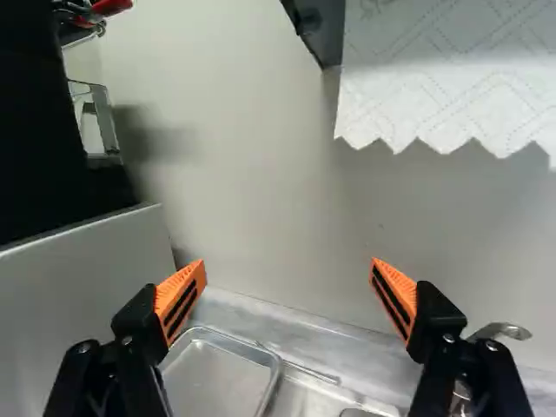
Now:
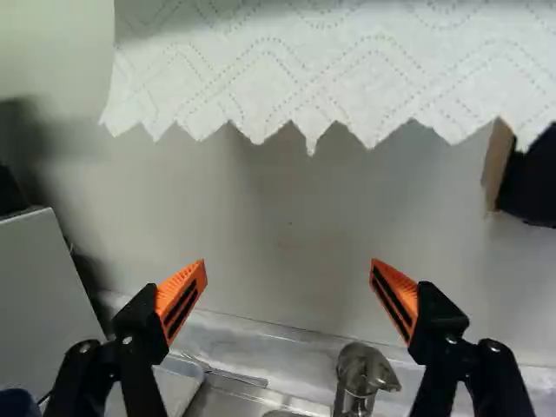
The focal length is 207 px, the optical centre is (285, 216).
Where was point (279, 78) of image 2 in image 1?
[515, 105]
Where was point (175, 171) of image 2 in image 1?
[268, 174]
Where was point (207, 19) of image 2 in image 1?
[443, 52]
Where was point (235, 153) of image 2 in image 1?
[332, 158]
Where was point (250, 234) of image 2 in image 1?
[336, 235]
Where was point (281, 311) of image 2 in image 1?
[357, 311]
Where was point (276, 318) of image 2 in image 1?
[351, 318]
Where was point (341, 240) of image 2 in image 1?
[434, 245]
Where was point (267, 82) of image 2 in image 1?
[504, 107]
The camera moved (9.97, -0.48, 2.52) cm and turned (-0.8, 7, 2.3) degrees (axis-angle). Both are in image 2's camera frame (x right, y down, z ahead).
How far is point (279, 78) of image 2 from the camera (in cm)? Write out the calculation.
In image 1: (515, 105)
Lens distortion: too large to triangulate
Estimated depth ≈ 8.2 cm
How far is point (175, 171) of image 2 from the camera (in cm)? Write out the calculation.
In image 1: (268, 174)
Lens distortion: small
Corrected for the turn = (268, 174) rotated by (0.8, -7, -2.3) degrees = (240, 171)
Parallax in x = 240 − 175 = 65 px
Pixels from centre = 240 − 285 = -45 px
Depth = (focal length × move right − pixels from centre × move ahead) ÷ parallax = (207 × 9.97 − (-45) × 2.52) ÷ 65 = (2063.79 − (-113.4)) ÷ 65 = 2177.19 ÷ 65 = 33.5 cm
